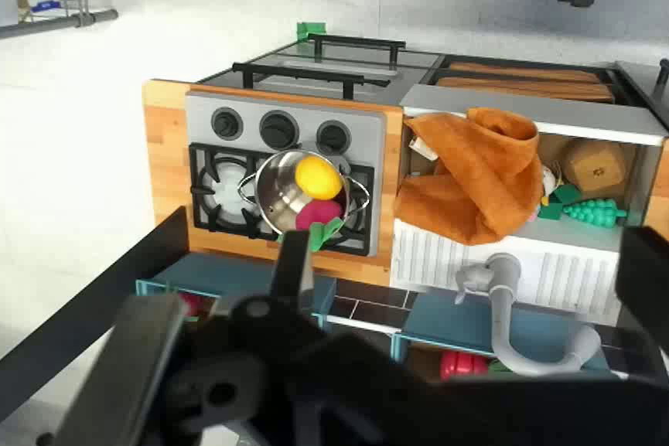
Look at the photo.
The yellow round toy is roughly 63mm across.
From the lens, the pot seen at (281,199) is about 774mm away.
